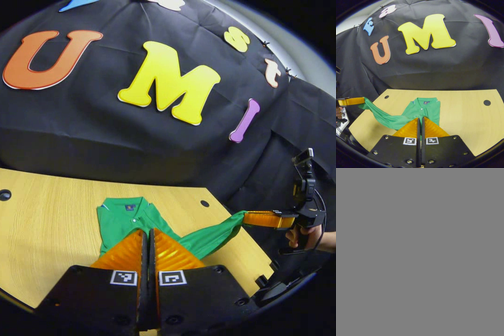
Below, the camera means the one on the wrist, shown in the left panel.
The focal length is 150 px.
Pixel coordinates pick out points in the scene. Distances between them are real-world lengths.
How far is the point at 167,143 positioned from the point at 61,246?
50.2 cm

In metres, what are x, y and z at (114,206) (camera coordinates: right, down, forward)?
(-0.167, 0.138, 0.437)

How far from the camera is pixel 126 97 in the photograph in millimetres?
399

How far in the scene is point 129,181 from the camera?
0.588m

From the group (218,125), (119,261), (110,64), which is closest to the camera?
(119,261)

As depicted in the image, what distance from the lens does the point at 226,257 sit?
1.301 feet

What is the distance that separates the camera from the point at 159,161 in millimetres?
585

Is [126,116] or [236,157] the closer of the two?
[126,116]

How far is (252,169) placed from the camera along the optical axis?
962mm

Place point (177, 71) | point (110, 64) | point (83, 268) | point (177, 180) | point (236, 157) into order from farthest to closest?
1. point (236, 157)
2. point (177, 180)
3. point (177, 71)
4. point (110, 64)
5. point (83, 268)

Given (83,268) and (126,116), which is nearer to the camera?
(83,268)

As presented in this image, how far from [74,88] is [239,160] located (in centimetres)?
89.8

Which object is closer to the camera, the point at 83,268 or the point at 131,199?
the point at 83,268

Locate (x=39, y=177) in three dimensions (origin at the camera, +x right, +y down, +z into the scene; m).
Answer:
(-0.444, 0.036, 0.379)

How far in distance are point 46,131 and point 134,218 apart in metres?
0.416

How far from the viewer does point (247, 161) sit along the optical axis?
87.2 centimetres

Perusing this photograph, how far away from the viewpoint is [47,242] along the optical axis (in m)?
0.213

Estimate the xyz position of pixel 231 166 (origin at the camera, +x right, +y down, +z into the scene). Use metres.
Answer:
(0.378, -0.012, 0.828)

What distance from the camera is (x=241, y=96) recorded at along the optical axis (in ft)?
1.870

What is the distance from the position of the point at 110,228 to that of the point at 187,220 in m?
0.281

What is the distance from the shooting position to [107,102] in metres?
0.384

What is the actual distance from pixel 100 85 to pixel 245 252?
840mm

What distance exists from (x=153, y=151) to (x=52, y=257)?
496 mm
